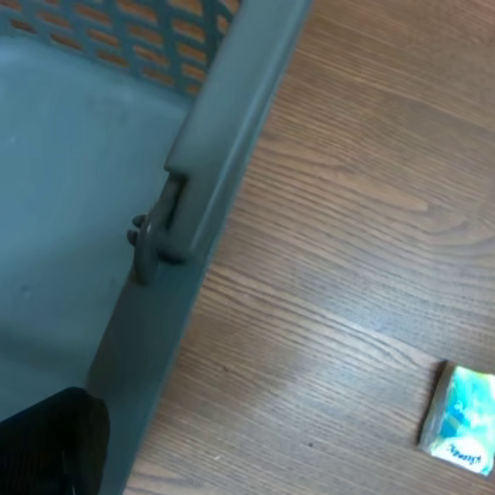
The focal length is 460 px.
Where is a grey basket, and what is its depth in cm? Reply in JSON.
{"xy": [66, 112], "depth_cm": 37.9}
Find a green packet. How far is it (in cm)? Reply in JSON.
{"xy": [467, 409], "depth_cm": 35.2}
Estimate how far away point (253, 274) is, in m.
0.380
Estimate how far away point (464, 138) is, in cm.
41.9
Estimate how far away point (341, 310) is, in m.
0.384
